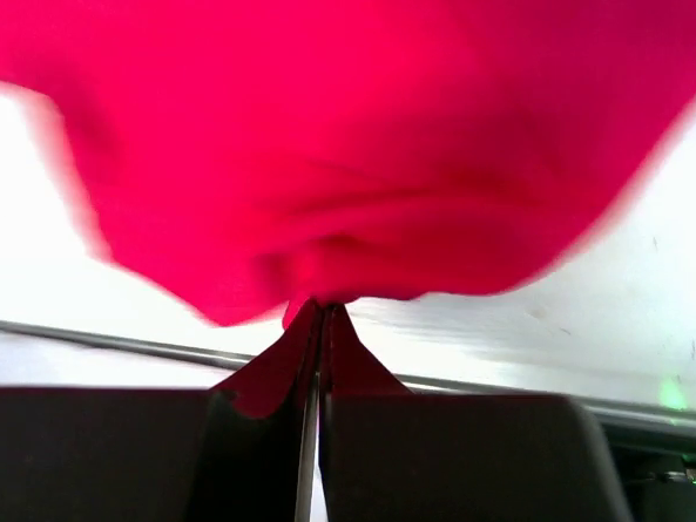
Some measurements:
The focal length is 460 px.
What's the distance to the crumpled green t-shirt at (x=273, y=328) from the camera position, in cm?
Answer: I don't see a crumpled green t-shirt.
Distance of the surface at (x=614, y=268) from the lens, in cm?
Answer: 15.4 cm
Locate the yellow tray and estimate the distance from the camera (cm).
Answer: I don't see any yellow tray in this image.
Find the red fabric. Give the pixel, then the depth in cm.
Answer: (x=345, y=123), 13.9 cm
